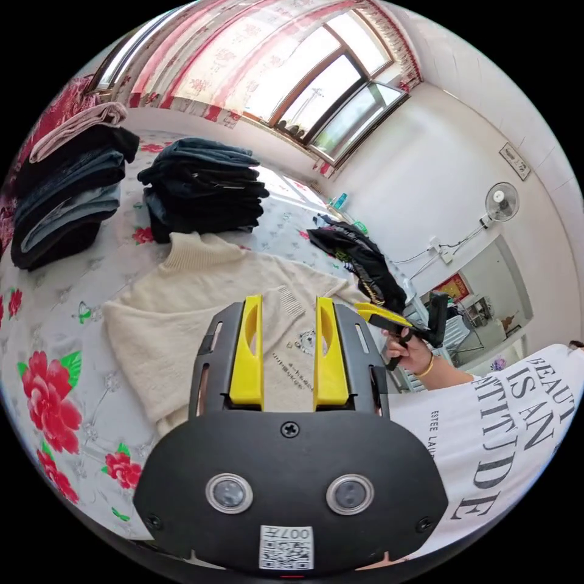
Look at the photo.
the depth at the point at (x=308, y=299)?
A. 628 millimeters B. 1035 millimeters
A. 628 millimeters

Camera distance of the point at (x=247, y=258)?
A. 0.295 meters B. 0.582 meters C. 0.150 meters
B. 0.582 meters

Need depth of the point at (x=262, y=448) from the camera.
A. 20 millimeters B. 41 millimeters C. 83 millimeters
B. 41 millimeters

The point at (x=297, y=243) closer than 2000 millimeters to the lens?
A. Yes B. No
A. Yes

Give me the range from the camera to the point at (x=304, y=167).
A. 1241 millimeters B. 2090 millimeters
B. 2090 millimeters

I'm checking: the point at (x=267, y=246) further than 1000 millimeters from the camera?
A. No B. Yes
A. No

